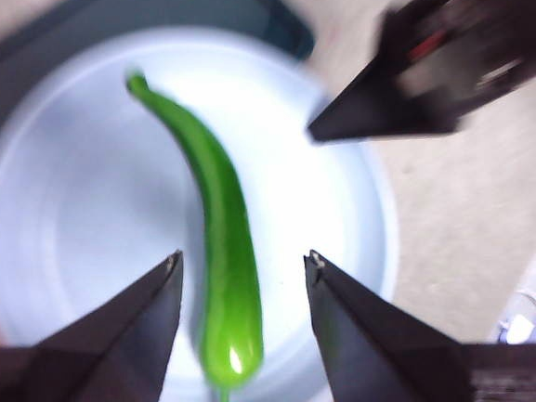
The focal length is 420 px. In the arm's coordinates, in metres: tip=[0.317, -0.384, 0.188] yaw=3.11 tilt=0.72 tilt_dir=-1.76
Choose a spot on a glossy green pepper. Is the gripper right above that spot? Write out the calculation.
Glossy green pepper: pixel (231, 345)
Spot straight below the gripper: (220, 294)
Gap right in the image ~ 0.007 m
Gap up in the image ~ -0.026 m
Image right, in the arm's axes = (cos(yaw), sin(yaw)) = (cos(3.11), sin(3.11)) = (-1.000, 0.032)
Image up, in the arm's axes = (-sin(yaw), cos(yaw)) = (-0.032, -1.000)
Move = gap right * image right + gap up * image up = 0.007 * (-1.000, 0.032) + (-0.026) * (-0.032, -1.000) = (-0.006, 0.026) m
Target = tip + move = (0.317, -0.384) + (-0.006, 0.026) = (0.311, -0.358) m
Length of the move = sqrt((-0.006)**2 + 0.026**2) = 0.027 m
Lined up (within 0.02 m)? 0.027 >= 0.02, so no
